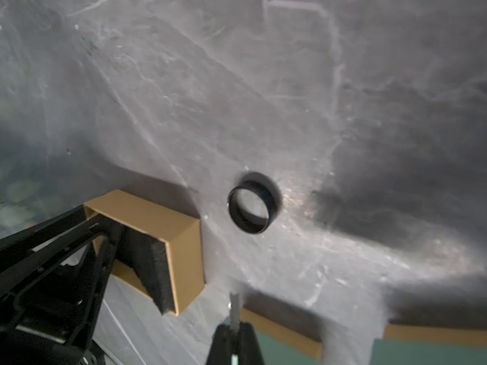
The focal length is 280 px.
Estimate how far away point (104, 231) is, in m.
0.182
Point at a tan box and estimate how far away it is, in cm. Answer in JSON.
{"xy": [164, 224], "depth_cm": 15.7}
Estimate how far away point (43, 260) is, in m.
0.159
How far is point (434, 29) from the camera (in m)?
0.076
